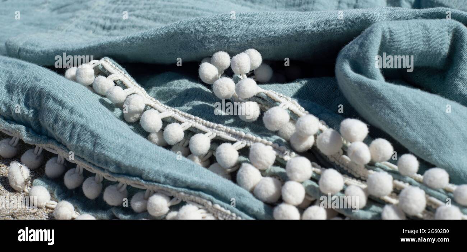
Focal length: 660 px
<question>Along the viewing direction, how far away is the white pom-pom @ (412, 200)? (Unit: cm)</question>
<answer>Roughly 28.6cm from the viewpoint.</answer>
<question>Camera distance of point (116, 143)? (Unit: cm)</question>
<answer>Somewhere near 32.7cm.</answer>
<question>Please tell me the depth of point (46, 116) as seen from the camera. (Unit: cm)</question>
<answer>It's roughly 34.6cm from the lens.</answer>
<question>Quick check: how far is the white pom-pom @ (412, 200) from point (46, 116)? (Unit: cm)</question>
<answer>approx 19.1cm</answer>
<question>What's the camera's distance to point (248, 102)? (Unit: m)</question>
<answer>Its depth is about 0.337m.</answer>
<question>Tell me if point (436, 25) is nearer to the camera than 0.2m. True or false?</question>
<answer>false</answer>
